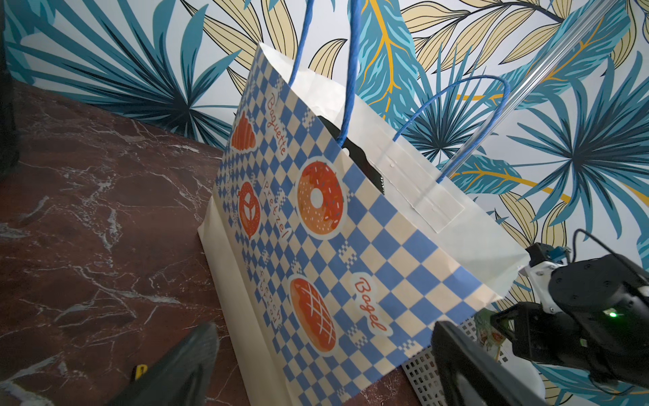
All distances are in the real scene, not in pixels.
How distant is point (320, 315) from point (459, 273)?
95 millimetres

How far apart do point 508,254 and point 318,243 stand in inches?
7.37

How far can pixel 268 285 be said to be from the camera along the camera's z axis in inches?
8.17

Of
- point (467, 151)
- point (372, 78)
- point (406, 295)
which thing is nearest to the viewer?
point (406, 295)

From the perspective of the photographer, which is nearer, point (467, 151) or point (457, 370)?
point (457, 370)

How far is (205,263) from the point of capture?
0.335m

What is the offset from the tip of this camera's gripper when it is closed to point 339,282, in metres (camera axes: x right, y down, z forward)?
(0.010, -0.004, 0.047)

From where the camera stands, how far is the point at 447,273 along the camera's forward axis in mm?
104

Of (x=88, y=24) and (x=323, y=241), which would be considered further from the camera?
(x=88, y=24)

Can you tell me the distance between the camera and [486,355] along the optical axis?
73mm

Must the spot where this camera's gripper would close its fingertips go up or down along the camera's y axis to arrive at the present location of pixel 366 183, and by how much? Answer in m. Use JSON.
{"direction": "up", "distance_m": 0.060}

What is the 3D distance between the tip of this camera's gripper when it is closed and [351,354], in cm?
6.8

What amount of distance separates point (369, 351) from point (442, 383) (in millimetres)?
55

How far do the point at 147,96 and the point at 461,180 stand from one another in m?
1.002

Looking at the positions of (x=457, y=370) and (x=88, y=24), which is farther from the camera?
(x=88, y=24)

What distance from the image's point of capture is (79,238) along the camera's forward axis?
0.272 m

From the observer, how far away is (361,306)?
134 mm

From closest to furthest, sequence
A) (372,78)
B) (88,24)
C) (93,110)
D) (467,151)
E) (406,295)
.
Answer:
(406,295) → (88,24) → (93,110) → (372,78) → (467,151)

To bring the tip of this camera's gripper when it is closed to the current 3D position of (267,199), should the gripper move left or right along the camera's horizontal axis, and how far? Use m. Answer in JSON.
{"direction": "left", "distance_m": 0.049}

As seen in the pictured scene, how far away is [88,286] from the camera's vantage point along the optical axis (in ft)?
0.806

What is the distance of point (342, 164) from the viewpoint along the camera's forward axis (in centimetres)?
13.2

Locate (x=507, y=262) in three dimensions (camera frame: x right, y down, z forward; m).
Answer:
(0.169, 0.052, 0.210)

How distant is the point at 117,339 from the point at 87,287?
6.6cm

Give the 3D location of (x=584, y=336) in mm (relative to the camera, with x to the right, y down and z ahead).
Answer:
(295, 143, 256)

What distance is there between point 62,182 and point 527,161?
1.093 metres

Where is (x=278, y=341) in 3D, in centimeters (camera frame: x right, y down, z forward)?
(-4.1, 11.5, 20.1)

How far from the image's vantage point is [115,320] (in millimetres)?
240
